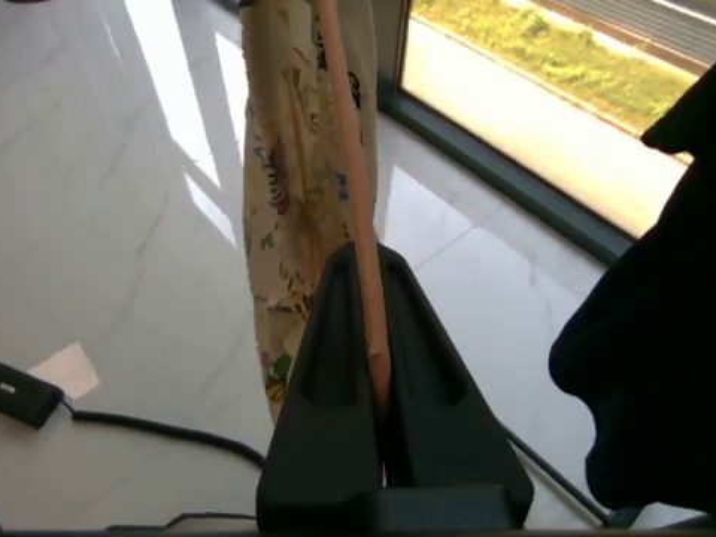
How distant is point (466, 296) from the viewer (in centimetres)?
107.3

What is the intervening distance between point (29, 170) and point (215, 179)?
0.543 m

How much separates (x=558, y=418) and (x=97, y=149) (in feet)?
4.342

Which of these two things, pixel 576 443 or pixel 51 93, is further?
pixel 51 93

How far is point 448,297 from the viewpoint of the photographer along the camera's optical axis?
1075 mm

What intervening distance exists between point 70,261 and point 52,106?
0.609m

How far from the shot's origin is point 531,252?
1116 millimetres

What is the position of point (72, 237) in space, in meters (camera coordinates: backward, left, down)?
(-1.166, 0.720, -0.077)

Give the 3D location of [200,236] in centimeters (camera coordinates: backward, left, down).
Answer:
(-116.7, 38.8, -7.9)

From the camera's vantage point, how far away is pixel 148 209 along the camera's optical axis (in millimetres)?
1209

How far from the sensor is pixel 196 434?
3.072 ft

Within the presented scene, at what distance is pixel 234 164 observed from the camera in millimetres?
1282

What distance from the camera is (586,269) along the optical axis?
108.6cm

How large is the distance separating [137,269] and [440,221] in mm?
731

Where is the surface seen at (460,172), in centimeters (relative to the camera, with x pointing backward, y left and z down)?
(-124.5, -25.3, -24.3)

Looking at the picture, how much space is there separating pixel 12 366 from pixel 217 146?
2.407 feet

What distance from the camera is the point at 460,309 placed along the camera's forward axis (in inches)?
41.67

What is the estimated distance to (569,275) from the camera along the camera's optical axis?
1080mm

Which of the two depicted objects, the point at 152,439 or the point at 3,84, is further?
the point at 3,84

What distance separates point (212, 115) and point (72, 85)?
50.8cm

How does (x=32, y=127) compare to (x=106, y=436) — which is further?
(x=32, y=127)
